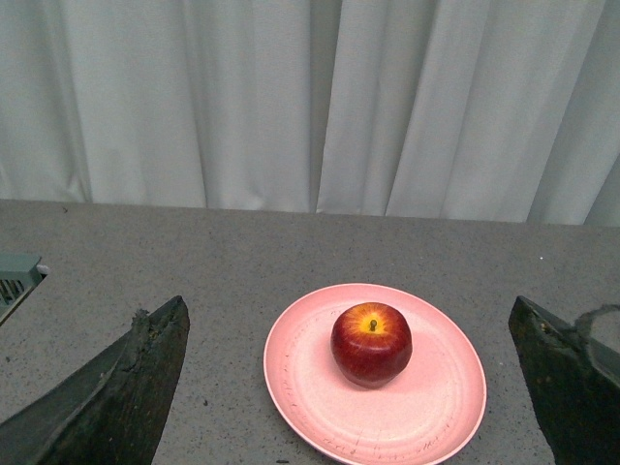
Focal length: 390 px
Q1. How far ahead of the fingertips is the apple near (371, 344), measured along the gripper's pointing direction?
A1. ~18.3cm.

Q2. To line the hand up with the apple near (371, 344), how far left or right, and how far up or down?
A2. Right by 4.8cm, then down by 19.9cm.

